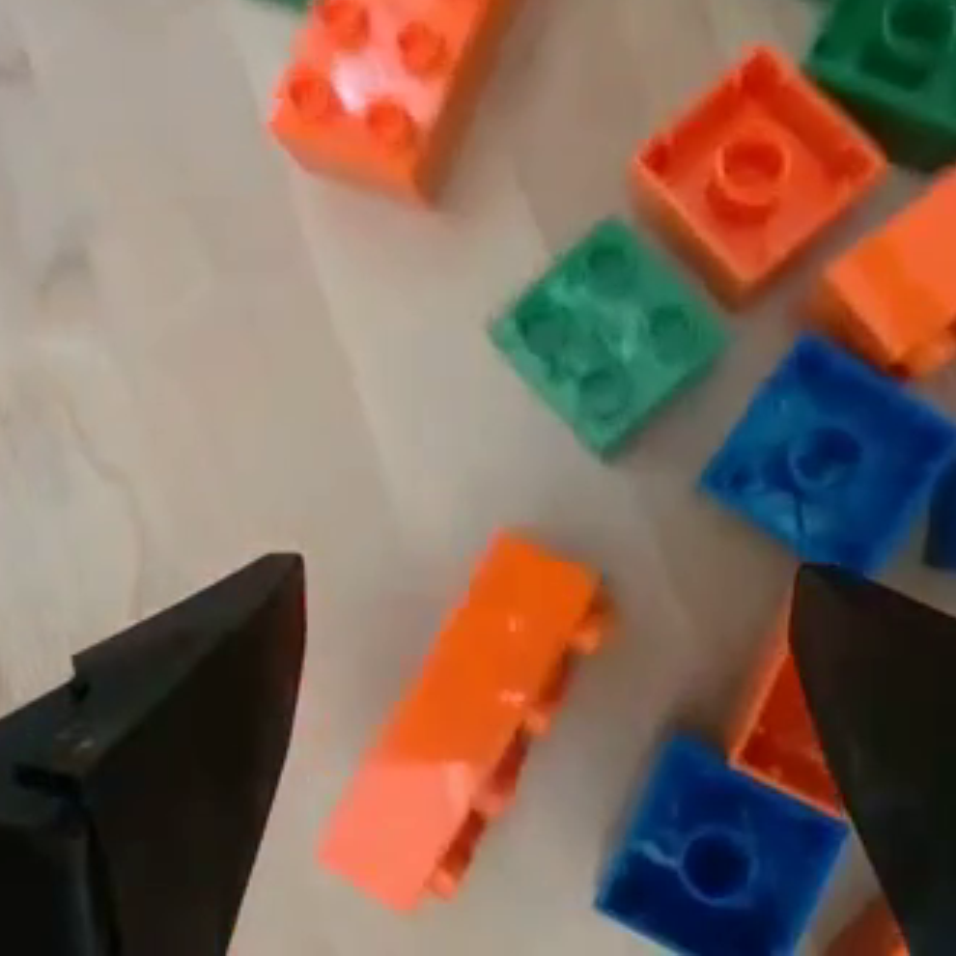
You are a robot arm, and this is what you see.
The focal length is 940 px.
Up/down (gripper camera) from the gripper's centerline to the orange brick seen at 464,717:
down
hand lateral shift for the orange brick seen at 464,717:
12 millimetres to the left
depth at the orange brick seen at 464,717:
153 millimetres
